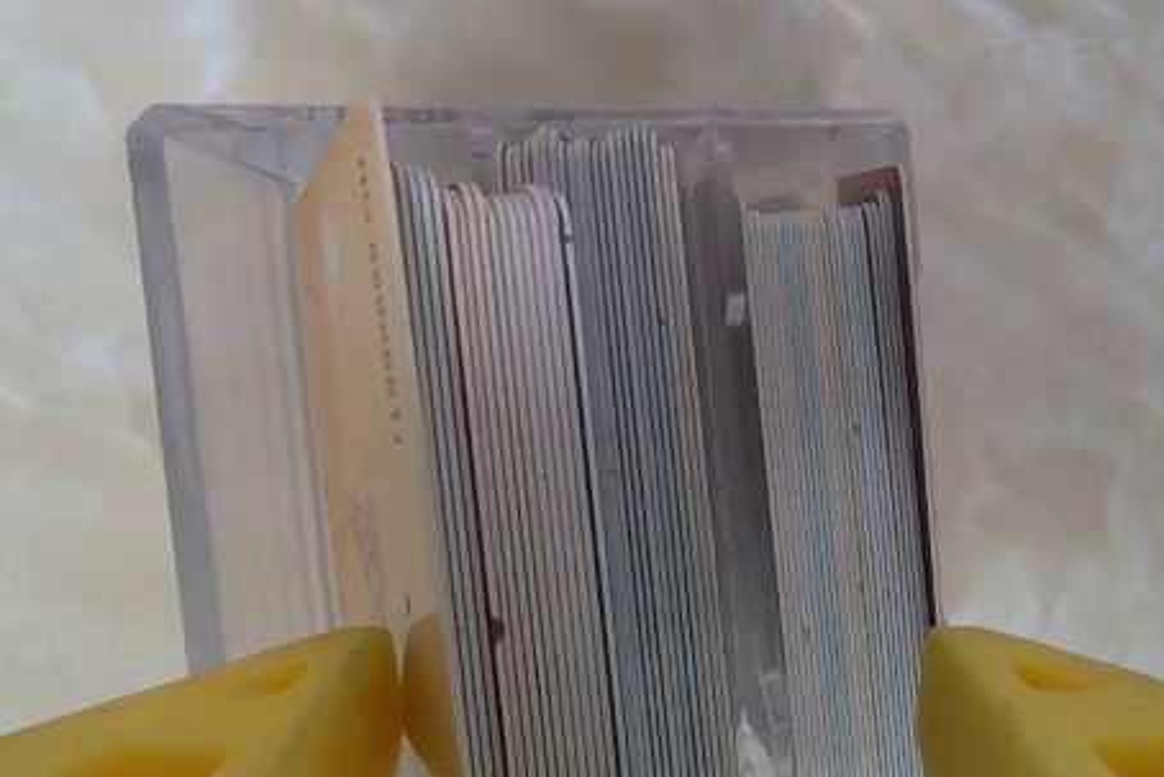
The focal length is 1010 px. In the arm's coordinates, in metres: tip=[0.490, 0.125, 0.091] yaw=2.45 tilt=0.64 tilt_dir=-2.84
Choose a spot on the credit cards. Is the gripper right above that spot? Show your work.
Credit cards: pixel (606, 516)
Where the gripper would land: (616, 643)
Error right in the picture ≈ 0.000 m
Error up in the picture ≈ 0.013 m
Picture right, in the arm's axes = (cos(yaw), sin(yaw)) = (cos(2.45), sin(2.45)) = (-0.770, 0.638)
Picture up, in the arm's axes = (-sin(yaw), cos(yaw)) = (-0.638, -0.770)
Move = error right × picture right + error up × picture up = 0.000 × (-0.770, 0.638) + 0.013 × (-0.638, -0.770) = (-0.008, -0.010) m
Target = tip + move = (0.490, 0.125) + (-0.008, -0.010) = (0.482, 0.115) m
Length of the move = √((-0.008)² + (-0.010)²) = 0.013 m
Lined up (within 0.02 m)? 0.013 < 0.02, so yes
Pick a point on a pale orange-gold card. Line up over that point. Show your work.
Pale orange-gold card: pixel (362, 414)
Where the gripper would land: (616, 643)
Error right in the picture ≈ -0.024 m
Error up in the picture ≈ 0.024 m
Picture right, in the arm's axes = (cos(yaw), sin(yaw)) = (cos(2.45), sin(2.45)) = (-0.770, 0.638)
Picture up, in the arm's axes = (-sin(yaw), cos(yaw)) = (-0.638, -0.770)
Move = error right × picture right + error up × picture up = -0.024 × (-0.770, 0.638) + 0.024 × (-0.638, -0.770) = (0.003, -0.034) m
Target = tip + move = (0.490, 0.125) + (0.003, -0.034) = (0.493, 0.091) m
Length of the move = √(0.003² + (-0.034)²) = 0.034 m
Already lined up (within 0.02 m)? 0.034 ≥ 0.02, so no
